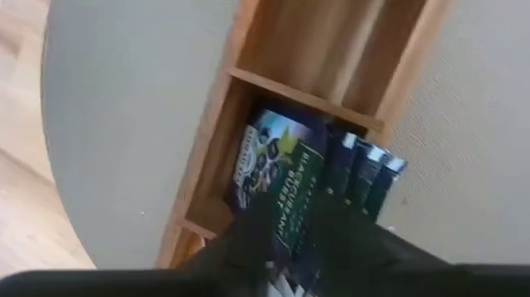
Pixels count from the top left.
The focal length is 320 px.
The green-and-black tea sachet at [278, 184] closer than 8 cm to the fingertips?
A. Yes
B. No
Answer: A. Yes
